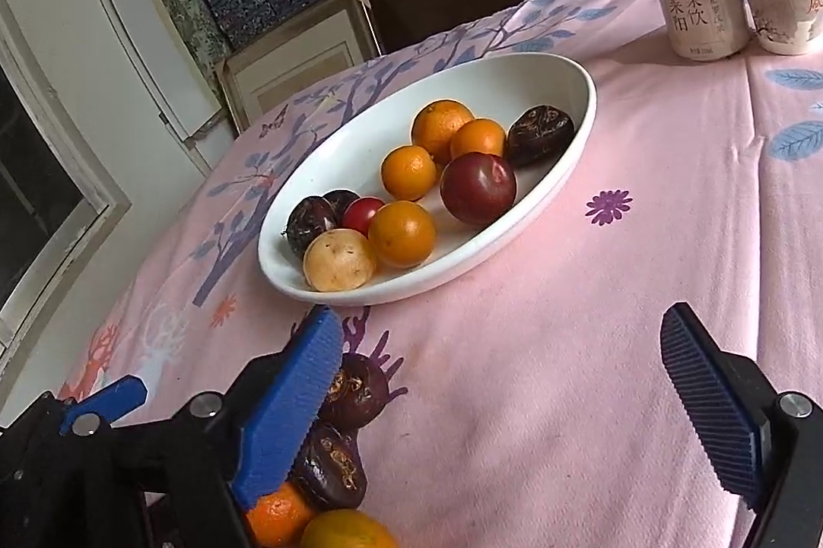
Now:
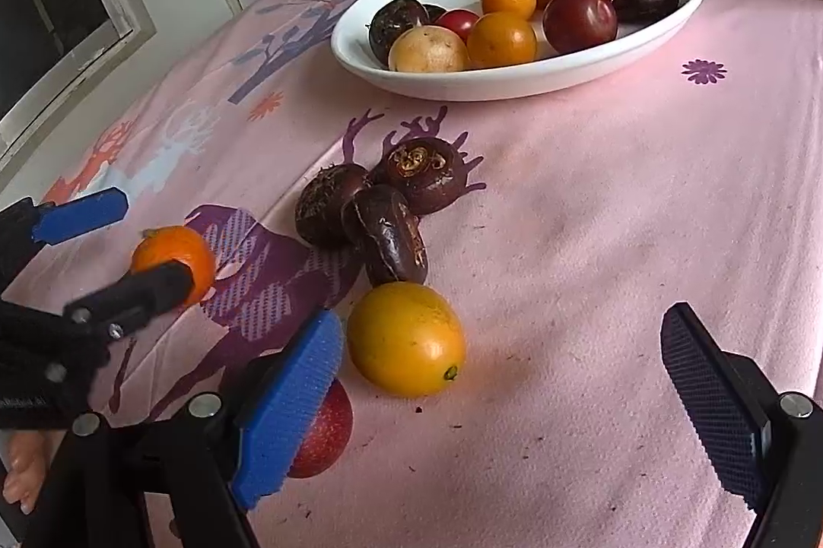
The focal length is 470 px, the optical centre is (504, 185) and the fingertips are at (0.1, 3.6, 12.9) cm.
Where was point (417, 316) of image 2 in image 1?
[352, 538]
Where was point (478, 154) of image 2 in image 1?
[399, 356]
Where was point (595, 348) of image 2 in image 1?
[511, 544]
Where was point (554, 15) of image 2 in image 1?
[450, 184]
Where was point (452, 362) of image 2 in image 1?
out of view
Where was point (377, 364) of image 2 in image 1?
out of view
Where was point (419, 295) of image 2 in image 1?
[351, 519]
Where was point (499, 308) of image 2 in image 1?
[429, 514]
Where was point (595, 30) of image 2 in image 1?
[491, 194]
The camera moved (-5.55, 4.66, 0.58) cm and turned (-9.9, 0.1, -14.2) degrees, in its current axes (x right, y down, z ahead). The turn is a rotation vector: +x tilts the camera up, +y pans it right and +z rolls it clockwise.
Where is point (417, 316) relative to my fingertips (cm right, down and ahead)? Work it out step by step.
Same point in image 1: (352, 538)
Lens distortion: too large to triangulate
Depth by eye ~ 13.2 cm
Right of the camera = (x - centre x) * depth / focal length = (417 - 504) * 13.2 / 470 = -2.4 cm
Down from the camera = (y - centre y) * depth / focal length = (316 - 185) * 13.2 / 470 = 3.7 cm
Offset = (right, down, depth) - fingertips = (-2.4, 3.7, 13.2) - (0.1, 3.6, 12.9) = (-2.5, 0.1, 0.3) cm
Would the fingertips close on that exact spot? maybe
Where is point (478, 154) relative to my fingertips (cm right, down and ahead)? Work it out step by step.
Same point in image 1: (399, 356)
Lens distortion: too large to triangulate
Depth by eye ~ 22.6 cm
Right of the camera = (x - centre x) * depth / focal length = (478 - 504) * 22.6 / 470 = -1.3 cm
Down from the camera = (y - centre y) * depth / focal length = (154 - 185) * 22.6 / 470 = -1.5 cm
Offset = (right, down, depth) - fingertips = (-1.3, -1.5, 22.6) - (0.1, 3.6, 12.9) = (-1.4, -5.1, 9.7) cm
Would the fingertips close on that exact spot? no
